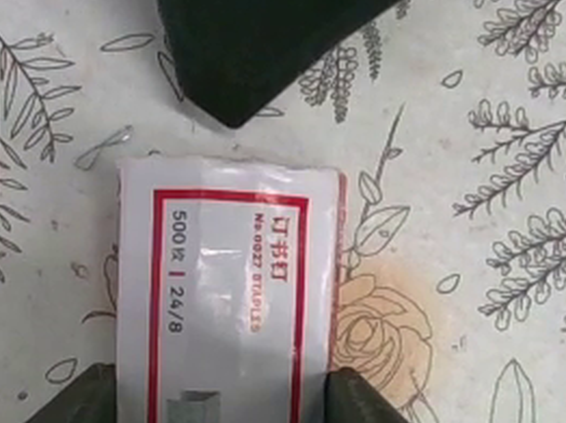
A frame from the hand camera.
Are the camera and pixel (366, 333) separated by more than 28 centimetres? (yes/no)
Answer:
no
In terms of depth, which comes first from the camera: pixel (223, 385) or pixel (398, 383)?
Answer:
pixel (223, 385)
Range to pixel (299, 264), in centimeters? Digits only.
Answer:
13.7
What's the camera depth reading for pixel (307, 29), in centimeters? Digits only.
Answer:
12.4
